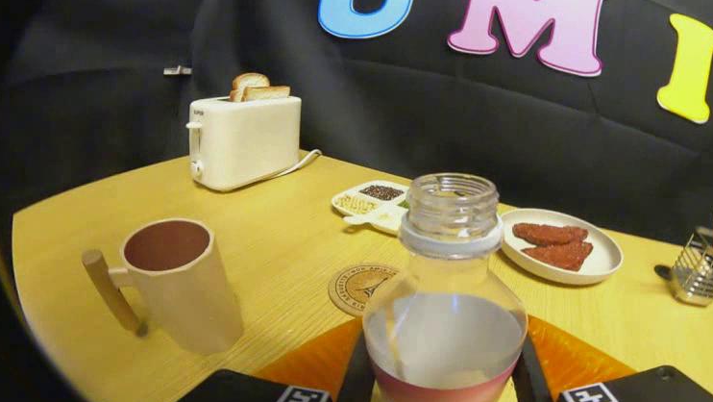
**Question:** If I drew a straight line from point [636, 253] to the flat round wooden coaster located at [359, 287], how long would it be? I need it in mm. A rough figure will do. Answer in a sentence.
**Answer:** It's about 410 millimeters.

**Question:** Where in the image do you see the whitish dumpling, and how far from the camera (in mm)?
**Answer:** No whitish dumpling in view, so I can't say.

